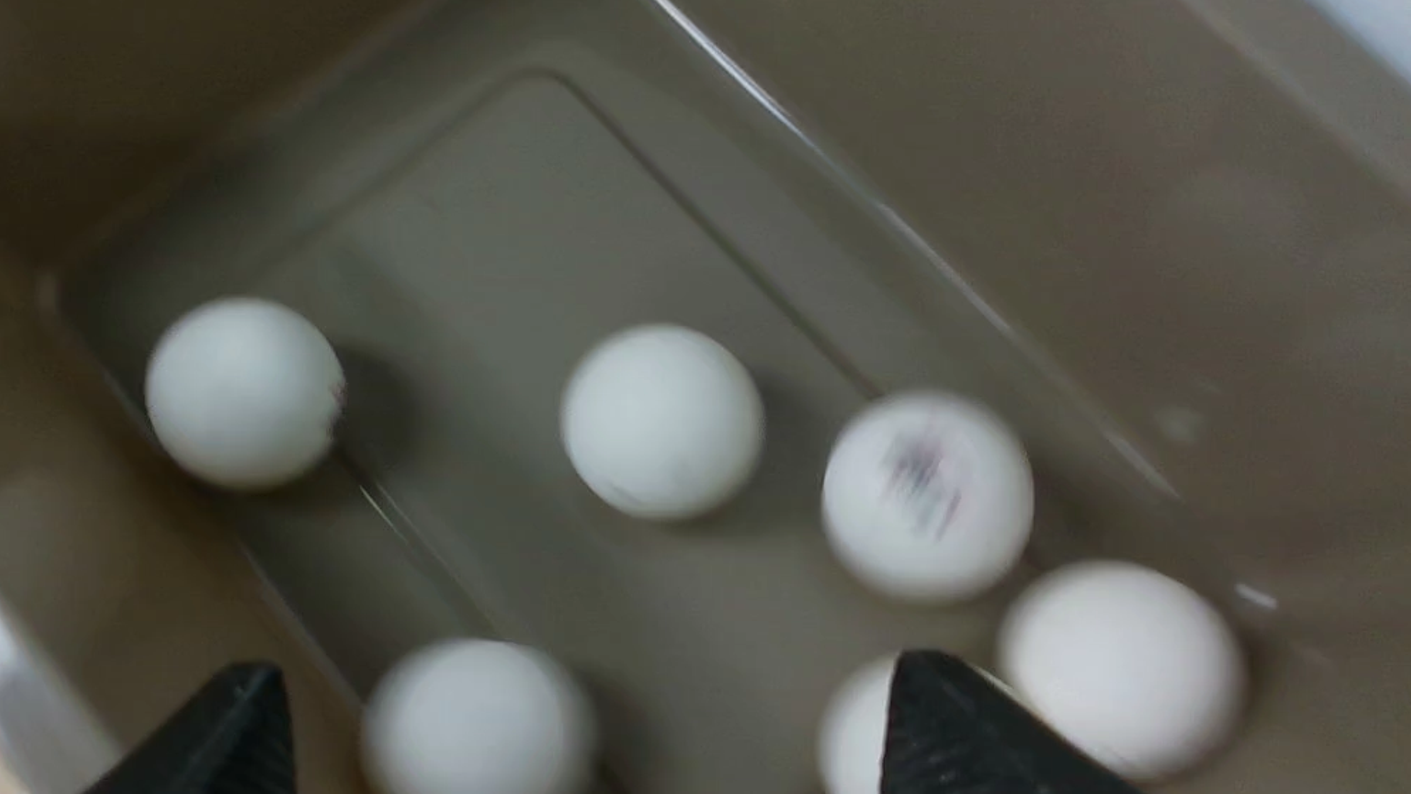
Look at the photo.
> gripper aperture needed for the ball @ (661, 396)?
41 mm
